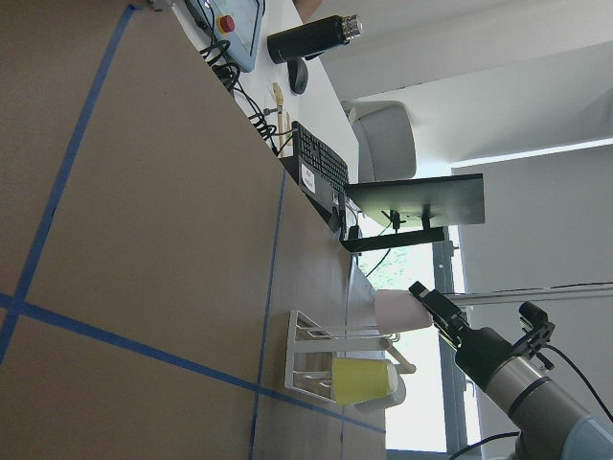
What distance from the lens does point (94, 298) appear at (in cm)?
40.4

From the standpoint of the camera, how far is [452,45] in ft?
7.45

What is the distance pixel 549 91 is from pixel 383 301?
6.702 feet

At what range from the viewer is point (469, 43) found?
223.8 centimetres

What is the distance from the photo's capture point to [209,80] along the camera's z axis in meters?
0.63

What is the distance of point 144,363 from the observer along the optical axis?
1.478 ft

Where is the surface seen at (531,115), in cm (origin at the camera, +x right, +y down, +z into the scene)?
(123.5, -64.5, 245.1)

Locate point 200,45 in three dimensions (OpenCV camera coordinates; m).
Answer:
(-0.192, -0.338, 0.804)

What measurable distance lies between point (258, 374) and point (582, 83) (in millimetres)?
2336

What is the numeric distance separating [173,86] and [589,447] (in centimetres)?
66.4

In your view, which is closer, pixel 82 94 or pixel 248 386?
pixel 82 94

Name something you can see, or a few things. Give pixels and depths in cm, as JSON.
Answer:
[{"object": "pink cup", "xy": [399, 310], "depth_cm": 78.4}]

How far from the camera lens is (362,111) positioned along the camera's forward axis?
2.45 m

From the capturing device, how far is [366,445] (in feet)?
3.65

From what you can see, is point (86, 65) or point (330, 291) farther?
point (330, 291)

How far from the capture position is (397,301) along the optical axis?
31.17 inches

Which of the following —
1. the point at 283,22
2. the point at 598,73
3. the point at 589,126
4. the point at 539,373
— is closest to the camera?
the point at 539,373

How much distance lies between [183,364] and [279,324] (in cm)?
25.5
